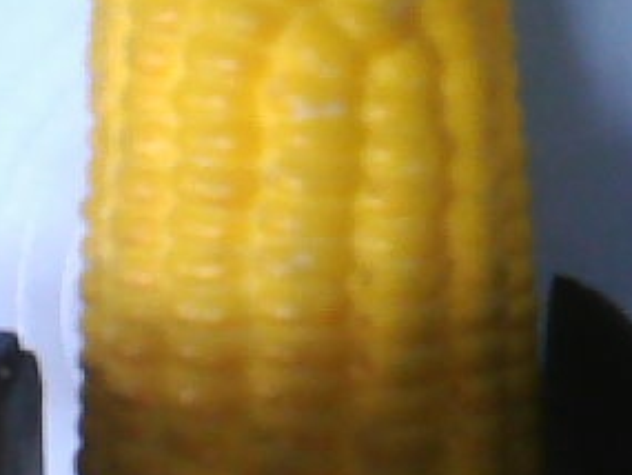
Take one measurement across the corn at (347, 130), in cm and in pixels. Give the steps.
True size ≈ 4.2 cm
Edge pixels: (94, 133), (520, 128)
Size in the image = √((520 - 94)² + (133 - 128)²) = 426 px
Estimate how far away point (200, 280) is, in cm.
9.8
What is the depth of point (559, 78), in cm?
13.3
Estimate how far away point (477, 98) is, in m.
0.101
